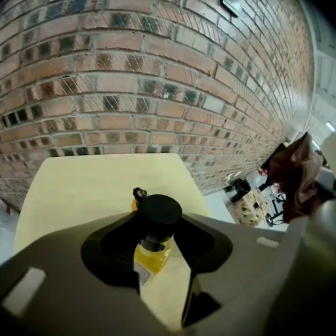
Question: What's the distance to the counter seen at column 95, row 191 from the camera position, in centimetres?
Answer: About 24.3 cm.

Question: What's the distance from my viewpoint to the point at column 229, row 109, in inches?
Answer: It's 15.9 in away.

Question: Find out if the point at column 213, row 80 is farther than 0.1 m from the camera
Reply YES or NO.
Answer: YES

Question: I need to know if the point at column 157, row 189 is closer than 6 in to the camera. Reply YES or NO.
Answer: NO

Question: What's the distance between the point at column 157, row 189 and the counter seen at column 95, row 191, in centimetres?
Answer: Close to 19.6 cm.

